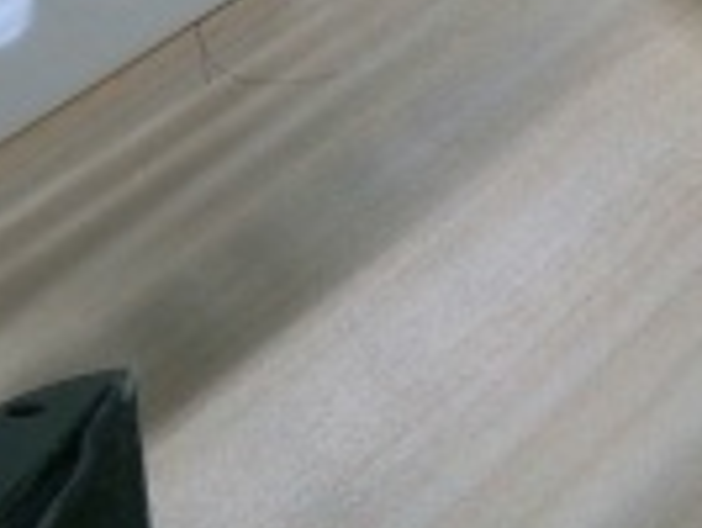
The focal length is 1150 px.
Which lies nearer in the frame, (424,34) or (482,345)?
(482,345)

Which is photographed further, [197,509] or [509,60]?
[509,60]

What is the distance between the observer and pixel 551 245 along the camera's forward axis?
141mm

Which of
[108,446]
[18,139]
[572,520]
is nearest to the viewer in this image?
[108,446]

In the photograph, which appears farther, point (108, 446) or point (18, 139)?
point (18, 139)

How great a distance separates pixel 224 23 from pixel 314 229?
1.38 inches

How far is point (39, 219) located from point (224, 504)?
0.143ft

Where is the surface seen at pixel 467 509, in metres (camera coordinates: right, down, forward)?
(0.013, 0.027, 0.124)

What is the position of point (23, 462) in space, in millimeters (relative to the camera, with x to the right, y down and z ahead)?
(-22, 13, 79)

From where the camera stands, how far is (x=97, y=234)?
5.62 inches

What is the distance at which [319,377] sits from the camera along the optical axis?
0.13 m

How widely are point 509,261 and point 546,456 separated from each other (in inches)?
1.01

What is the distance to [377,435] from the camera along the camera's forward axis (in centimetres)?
12.9

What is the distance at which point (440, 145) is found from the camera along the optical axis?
5.86 inches

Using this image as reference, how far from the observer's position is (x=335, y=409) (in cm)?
13.0

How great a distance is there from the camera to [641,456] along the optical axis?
126 mm

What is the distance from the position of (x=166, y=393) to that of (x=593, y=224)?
56 millimetres

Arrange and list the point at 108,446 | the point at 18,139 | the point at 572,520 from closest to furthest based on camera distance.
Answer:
the point at 108,446, the point at 572,520, the point at 18,139

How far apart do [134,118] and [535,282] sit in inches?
2.18

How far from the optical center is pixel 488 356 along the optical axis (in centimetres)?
13.3

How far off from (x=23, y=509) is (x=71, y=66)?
0.08 metres

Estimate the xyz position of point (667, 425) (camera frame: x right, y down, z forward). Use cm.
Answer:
(3.7, 1.9, 12.8)

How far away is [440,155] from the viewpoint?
0.15 m
